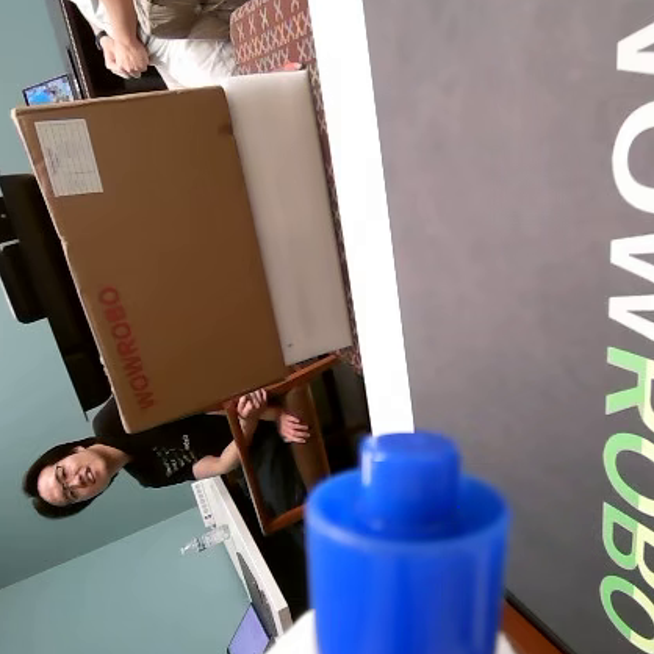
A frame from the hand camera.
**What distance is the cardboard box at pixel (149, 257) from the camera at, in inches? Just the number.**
26.1

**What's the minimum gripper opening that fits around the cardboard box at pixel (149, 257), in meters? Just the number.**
0.220

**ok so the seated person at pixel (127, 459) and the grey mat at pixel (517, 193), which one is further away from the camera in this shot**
seated person

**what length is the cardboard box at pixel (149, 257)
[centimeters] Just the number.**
39.1

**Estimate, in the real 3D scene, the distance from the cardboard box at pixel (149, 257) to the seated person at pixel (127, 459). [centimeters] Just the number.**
150.0

